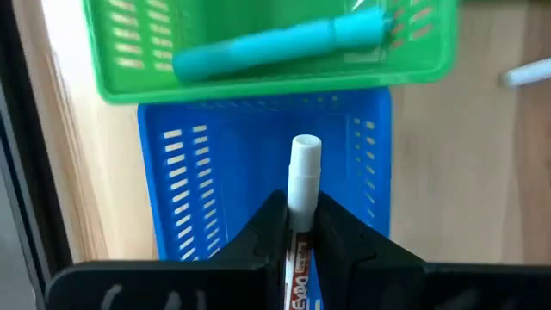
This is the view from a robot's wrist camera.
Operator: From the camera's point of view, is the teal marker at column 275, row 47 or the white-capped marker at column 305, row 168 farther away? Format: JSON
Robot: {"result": "teal marker"}
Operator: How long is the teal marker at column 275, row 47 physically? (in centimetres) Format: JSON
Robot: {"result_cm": 12.0}
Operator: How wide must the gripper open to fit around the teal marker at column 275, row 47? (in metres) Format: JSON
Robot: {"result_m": 0.016}
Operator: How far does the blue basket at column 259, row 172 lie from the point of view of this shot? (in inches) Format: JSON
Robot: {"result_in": 7.2}
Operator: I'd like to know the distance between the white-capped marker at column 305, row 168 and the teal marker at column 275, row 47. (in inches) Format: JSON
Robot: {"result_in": 3.6}
